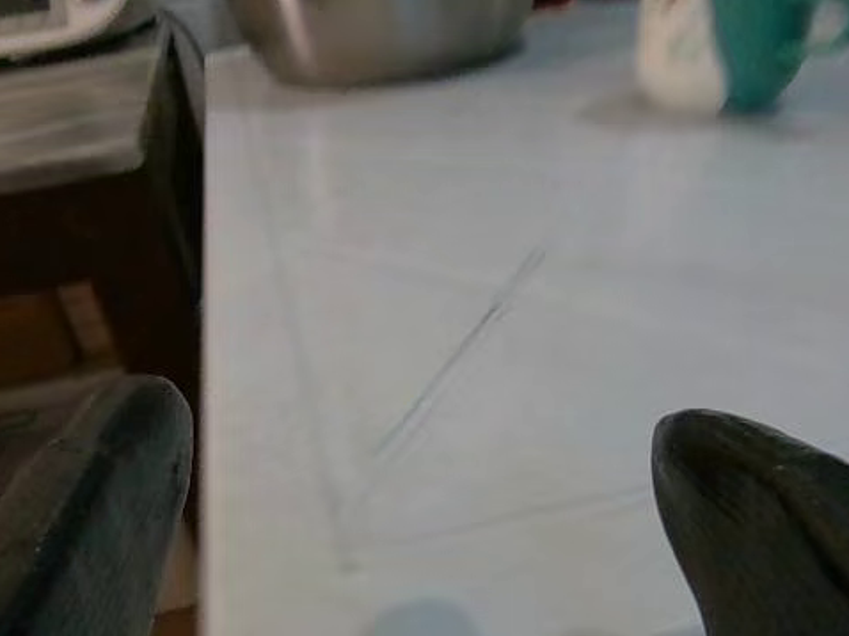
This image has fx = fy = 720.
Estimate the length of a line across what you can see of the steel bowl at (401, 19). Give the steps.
Actual size ≈ 20.6 cm
Endpoints: (237, 19), (524, 19)
Size in pixels = 524 - 237 = 287 px
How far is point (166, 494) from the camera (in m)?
0.090
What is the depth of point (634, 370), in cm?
18.6
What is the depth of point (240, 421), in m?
0.181
